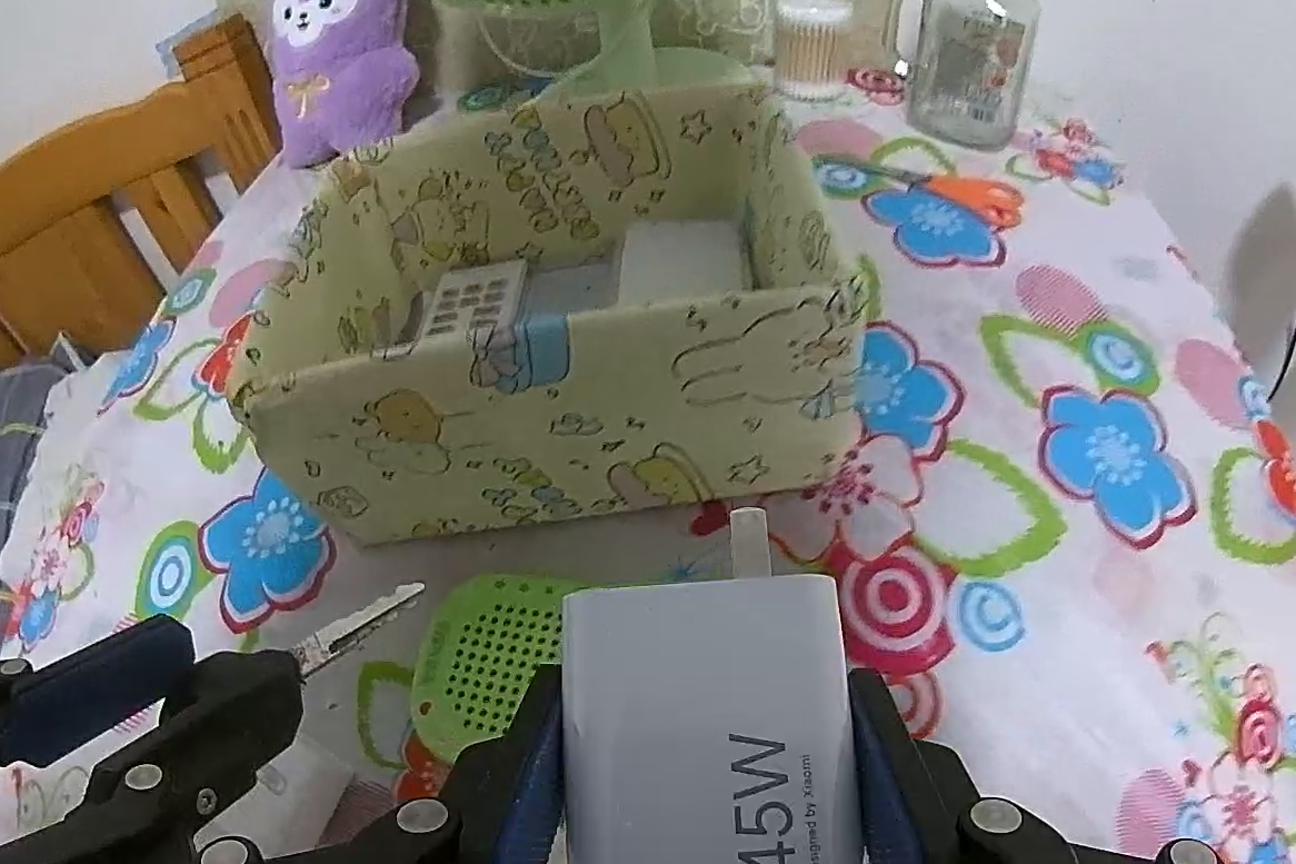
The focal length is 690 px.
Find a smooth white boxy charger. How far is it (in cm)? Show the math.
Pixel: (710, 756)
Endpoints: (565, 733), (848, 712)
Apparent span = √((848 − 565)² + (733 − 712)²) = 284 px
Actual span ≈ 4.3 cm
Distance from the camera = focal length × actual span / apparent span = 690 × 4.3 / 284 = 10.4 cm
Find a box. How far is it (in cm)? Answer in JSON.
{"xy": [544, 419], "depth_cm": 19.6}
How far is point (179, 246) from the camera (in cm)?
56.2
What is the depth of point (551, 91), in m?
0.424
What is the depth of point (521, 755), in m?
0.090
